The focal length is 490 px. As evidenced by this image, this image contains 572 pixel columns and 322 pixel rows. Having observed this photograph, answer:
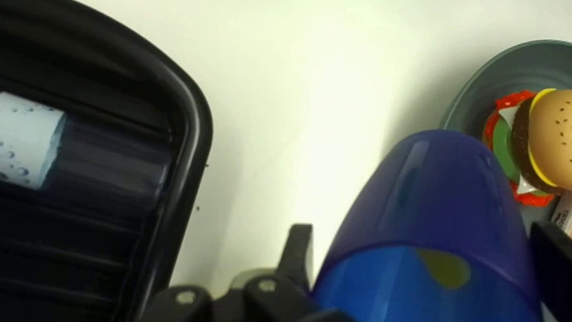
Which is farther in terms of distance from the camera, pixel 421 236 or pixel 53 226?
pixel 53 226

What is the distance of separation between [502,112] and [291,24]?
0.156 meters

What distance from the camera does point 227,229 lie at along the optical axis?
0.896ft

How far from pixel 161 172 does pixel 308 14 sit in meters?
0.140

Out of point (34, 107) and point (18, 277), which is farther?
point (18, 277)

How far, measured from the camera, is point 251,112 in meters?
0.285

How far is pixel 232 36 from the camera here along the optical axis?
11.24 inches

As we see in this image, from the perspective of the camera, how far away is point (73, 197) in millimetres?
238

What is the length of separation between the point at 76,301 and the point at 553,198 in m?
0.324

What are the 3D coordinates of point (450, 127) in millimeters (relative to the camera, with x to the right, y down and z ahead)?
(104, -21, 303)

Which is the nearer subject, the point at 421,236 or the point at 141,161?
the point at 421,236

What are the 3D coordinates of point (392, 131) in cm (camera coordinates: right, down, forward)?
(7.1, -2.0, 32.2)

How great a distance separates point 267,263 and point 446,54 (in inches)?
7.77

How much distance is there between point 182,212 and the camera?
0.771ft

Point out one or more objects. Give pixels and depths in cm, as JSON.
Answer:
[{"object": "blue cup", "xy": [429, 193], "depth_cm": 14.5}, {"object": "black tray", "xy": [194, 115], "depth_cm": 24.5}]

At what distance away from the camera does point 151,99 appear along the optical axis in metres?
0.262

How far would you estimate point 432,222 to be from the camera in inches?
5.25

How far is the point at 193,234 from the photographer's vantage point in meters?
0.266
